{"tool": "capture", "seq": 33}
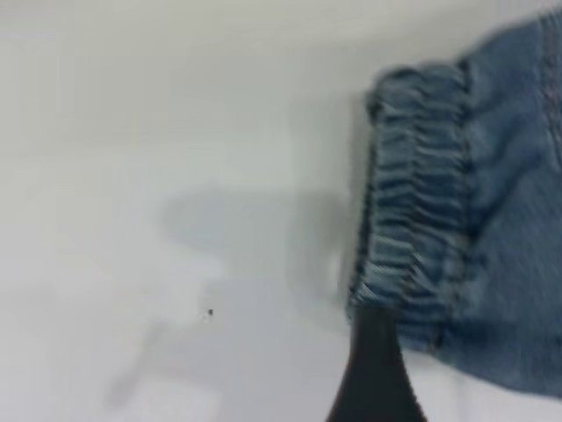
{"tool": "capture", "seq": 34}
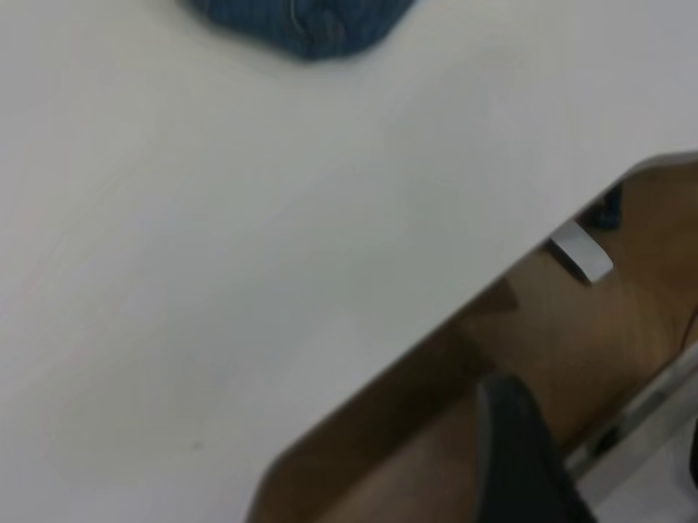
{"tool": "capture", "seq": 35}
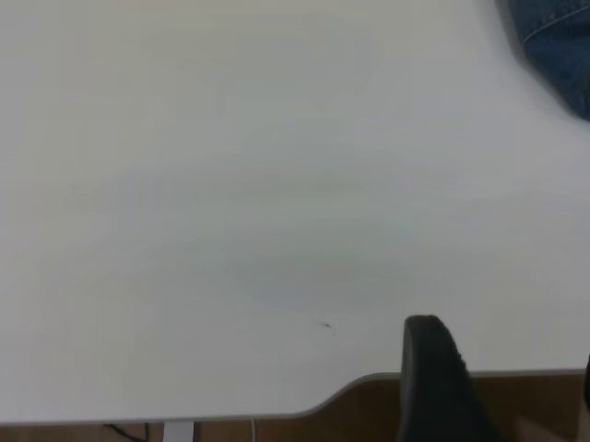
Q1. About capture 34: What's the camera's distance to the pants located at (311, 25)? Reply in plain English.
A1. Seen from the camera, the pants located at (311, 25) lie at a depth of 505 millimetres.

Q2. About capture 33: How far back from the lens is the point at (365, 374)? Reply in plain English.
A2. The photo places the point at (365, 374) at a depth of 94 millimetres.

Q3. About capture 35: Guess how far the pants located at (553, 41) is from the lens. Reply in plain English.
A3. The pants located at (553, 41) appear at a camera distance of 482 millimetres.

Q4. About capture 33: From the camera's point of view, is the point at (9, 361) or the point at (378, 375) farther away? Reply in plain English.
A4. Of the point at (378, 375) and the point at (9, 361), the more remote from the camera is the point at (9, 361).

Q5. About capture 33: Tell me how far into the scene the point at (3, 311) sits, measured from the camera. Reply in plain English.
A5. The estimated depth of the point at (3, 311) from the camera is 286 millimetres.

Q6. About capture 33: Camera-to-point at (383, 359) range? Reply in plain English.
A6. The point at (383, 359) sits 99 millimetres from the camera.

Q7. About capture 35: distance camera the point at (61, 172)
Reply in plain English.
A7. The estimated depth of the point at (61, 172) from the camera is 470 millimetres.

